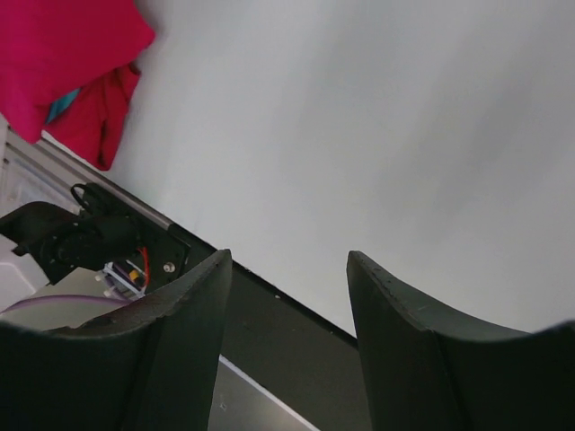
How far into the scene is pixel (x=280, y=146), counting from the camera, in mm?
Approx. 385mm
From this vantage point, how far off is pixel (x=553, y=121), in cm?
Approx. 28.1cm
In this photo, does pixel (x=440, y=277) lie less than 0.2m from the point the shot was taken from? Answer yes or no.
No
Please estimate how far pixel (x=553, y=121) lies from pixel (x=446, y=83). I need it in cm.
Approx. 9.0cm
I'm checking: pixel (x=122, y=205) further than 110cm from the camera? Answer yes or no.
No
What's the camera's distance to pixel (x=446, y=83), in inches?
Approx. 12.2in
